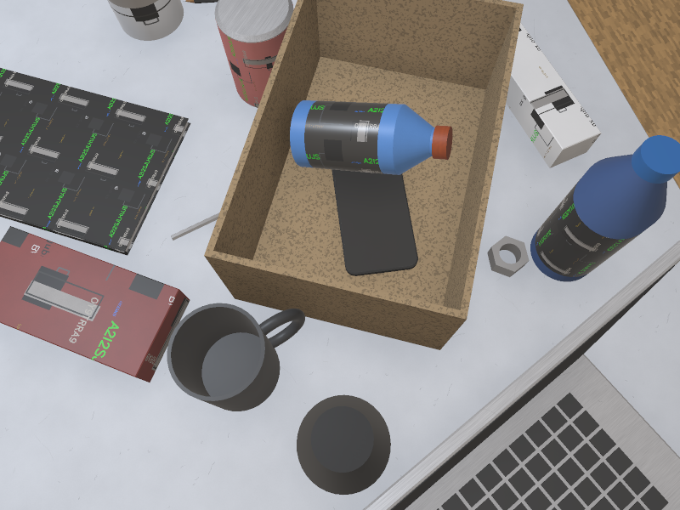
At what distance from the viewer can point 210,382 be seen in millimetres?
492

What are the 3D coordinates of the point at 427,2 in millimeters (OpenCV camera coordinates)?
(82, -236, 511)

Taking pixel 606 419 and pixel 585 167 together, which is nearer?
pixel 606 419

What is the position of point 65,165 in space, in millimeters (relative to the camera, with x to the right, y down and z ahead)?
(-285, -93, 566)

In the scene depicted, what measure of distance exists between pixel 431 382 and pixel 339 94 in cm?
32.1

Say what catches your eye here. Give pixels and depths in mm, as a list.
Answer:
- mug [229, 354]: 501 mm
- bottle [365, 137]: 489 mm

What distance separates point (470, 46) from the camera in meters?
0.547

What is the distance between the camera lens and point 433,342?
1.576 feet

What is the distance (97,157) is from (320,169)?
0.234 meters

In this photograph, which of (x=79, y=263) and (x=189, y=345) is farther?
(x=79, y=263)

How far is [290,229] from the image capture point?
545 mm

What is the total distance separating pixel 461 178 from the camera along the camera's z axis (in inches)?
22.14

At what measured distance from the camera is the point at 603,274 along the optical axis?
0.527m

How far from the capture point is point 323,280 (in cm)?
40.3

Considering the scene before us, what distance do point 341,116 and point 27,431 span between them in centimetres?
39.7

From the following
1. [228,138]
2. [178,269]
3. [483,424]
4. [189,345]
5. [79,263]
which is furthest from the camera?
[228,138]

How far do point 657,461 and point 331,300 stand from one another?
0.306m

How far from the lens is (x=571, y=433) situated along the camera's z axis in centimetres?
46.5
